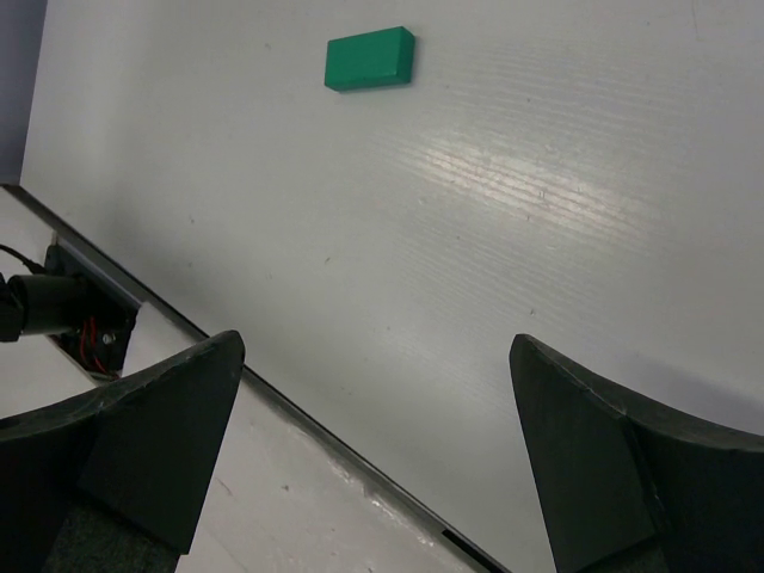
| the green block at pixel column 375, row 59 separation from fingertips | 0.208 m. |
